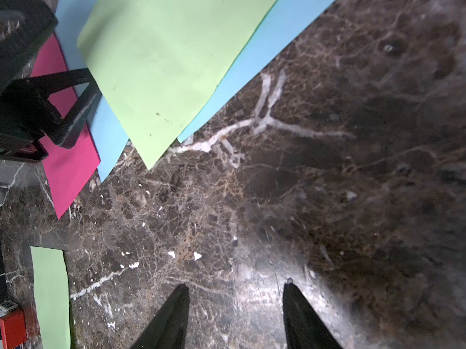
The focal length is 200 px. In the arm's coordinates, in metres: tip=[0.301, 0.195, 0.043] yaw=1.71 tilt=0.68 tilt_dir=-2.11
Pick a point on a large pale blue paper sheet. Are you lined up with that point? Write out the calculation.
Large pale blue paper sheet: pixel (292, 15)
Where the gripper would land if lowered straight down: (263, 263)
Error right in the image ≈ 0.016 m
Error up in the image ≈ 0.131 m
Image right, in the arm's axes = (cos(yaw), sin(yaw)) = (cos(1.71), sin(1.71)) = (-0.139, 0.990)
Image up, in the arm's axes = (-sin(yaw), cos(yaw)) = (-0.990, -0.139)
Move = error right × image right + error up × image up = 0.016 × (-0.139, 0.990) + 0.131 × (-0.990, -0.139) = (-0.132, -0.002) m
New position = tip + move = (0.301, 0.195) + (-0.132, -0.002) = (0.169, 0.193) m
Length of the move = √((-0.132)² + (-0.002)²) = 0.132 m
Lined up (within 0.02 m)? 0.132 ≥ 0.02, so no
